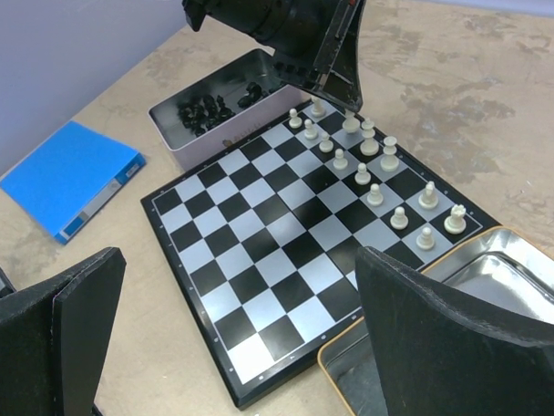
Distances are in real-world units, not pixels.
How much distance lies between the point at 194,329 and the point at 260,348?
0.257ft

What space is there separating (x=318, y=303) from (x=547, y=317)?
0.18 meters

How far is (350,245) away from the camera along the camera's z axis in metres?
0.39

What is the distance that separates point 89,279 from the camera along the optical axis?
0.11m

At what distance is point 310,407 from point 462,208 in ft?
0.70

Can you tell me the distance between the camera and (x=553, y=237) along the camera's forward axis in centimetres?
37.0

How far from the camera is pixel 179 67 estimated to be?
26.84 inches

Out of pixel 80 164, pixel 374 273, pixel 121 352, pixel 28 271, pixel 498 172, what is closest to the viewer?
pixel 374 273

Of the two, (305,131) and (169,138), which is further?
(169,138)

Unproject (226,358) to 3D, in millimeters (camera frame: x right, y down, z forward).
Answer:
(-46, 134, 348)

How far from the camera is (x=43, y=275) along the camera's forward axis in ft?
1.54

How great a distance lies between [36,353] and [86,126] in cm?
64.6

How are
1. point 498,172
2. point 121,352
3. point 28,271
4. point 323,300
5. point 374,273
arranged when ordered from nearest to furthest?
point 374,273, point 323,300, point 121,352, point 498,172, point 28,271

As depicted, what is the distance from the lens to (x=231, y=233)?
1.402 ft

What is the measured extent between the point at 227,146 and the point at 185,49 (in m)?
0.31

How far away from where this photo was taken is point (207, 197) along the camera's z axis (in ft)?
1.52

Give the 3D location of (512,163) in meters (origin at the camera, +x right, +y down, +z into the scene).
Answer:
(0.239, -0.045, 0.425)

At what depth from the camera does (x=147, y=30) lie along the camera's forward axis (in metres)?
0.74

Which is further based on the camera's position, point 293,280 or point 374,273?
point 293,280

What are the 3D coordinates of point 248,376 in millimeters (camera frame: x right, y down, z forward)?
(-25, 144, 335)

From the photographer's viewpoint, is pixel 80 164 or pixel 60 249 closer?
pixel 60 249

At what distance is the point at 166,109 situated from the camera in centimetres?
55.9

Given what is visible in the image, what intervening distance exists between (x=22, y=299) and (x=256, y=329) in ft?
0.95
